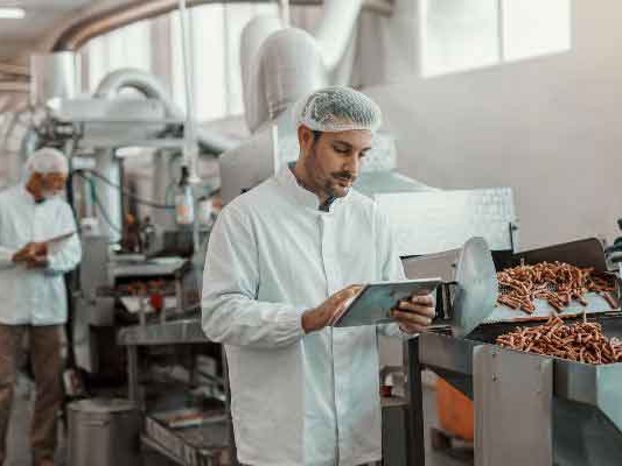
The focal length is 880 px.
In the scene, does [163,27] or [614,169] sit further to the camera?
[163,27]

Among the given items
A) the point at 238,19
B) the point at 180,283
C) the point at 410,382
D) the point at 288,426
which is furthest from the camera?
the point at 238,19

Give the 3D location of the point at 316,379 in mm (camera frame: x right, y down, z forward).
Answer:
(14, 341, 2039)

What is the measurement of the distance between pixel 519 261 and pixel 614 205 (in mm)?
1395

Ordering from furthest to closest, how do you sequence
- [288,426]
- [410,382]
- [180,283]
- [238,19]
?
[238,19] → [180,283] → [410,382] → [288,426]

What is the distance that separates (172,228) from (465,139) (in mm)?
1935

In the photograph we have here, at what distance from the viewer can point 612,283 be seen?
2663 mm

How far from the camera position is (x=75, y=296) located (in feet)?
17.2

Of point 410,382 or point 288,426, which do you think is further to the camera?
point 410,382

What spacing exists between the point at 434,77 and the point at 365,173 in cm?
193

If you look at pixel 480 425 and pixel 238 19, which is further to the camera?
pixel 238 19

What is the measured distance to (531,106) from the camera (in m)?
4.76

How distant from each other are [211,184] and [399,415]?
19.7 ft

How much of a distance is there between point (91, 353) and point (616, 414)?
3763 mm

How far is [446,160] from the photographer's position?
5.45 m

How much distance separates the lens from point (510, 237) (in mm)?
3333

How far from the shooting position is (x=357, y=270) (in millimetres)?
2109

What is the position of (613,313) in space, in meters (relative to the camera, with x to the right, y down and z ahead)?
(0.92, 0.25, 2.67)

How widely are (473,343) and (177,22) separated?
8091 millimetres

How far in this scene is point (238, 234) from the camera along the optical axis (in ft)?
6.67

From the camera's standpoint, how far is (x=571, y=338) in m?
2.26

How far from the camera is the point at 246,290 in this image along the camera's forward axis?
2020 millimetres

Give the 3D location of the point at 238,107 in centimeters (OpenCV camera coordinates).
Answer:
(-74, -129, 899)
